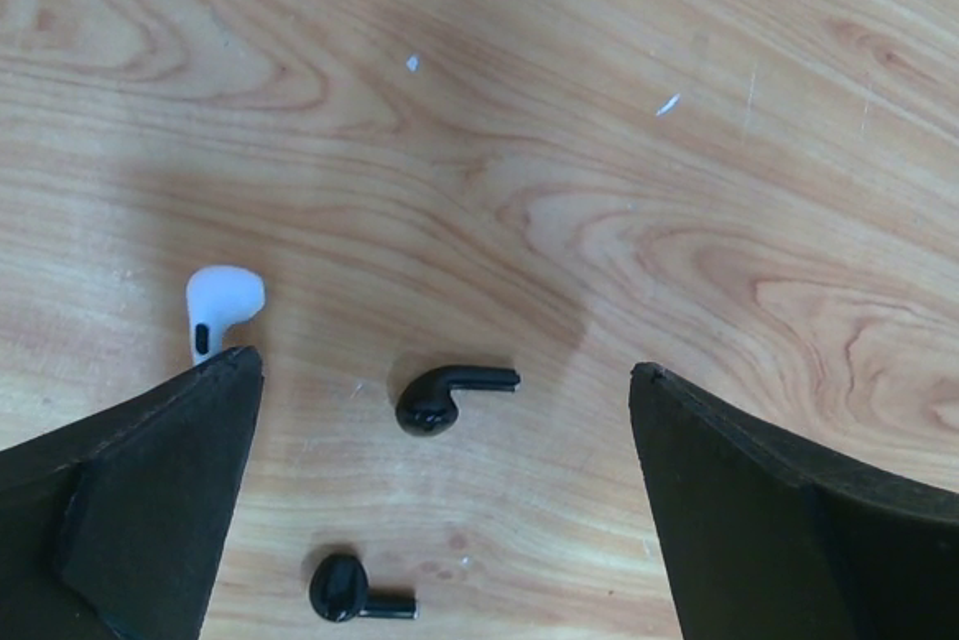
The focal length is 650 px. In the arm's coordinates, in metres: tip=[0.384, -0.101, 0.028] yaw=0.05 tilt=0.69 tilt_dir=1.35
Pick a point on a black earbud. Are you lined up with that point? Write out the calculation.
Black earbud: at (426, 408)
Spot straight below the gripper: (428, 352)
Error right in the image: about -0.002 m
Error up in the image: about -0.012 m
Image right, in the arm's axes = (cos(yaw), sin(yaw)) = (cos(0.05), sin(0.05)) = (0.999, 0.050)
Image up, in the arm's axes = (-sin(yaw), cos(yaw)) = (-0.050, 0.999)
Move = error right * image right + error up * image up = -0.002 * (0.999, 0.050) + (-0.012) * (-0.050, 0.999) = (-0.001, -0.012) m
Goal = tip + move = (0.384, -0.101) + (-0.001, -0.012) = (0.383, -0.113) m
Distance to move = sqrt((-0.001)^2 + (-0.012)^2) = 0.012 m
Lined up (within 0.02 m)? 0.012 < 0.02, so yes
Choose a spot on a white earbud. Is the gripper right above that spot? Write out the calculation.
White earbud: at (226, 293)
Spot straight below the gripper: (428, 352)
Error right in the image: about -0.046 m
Error up in the image: about 0.018 m
Image right, in the arm's axes = (cos(yaw), sin(yaw)) = (cos(0.05), sin(0.05)) = (0.999, 0.050)
Image up, in the arm's axes = (-sin(yaw), cos(yaw)) = (-0.050, 0.999)
Move = error right * image right + error up * image up = -0.046 * (0.999, 0.050) + 0.018 * (-0.050, 0.999) = (-0.047, 0.016) m
Goal = tip + move = (0.384, -0.101) + (-0.047, 0.016) = (0.337, -0.085) m
Distance to move = sqrt((-0.047)^2 + 0.016^2) = 0.050 m
Lined up (within 0.02 m)? 0.050 >= 0.02, so no
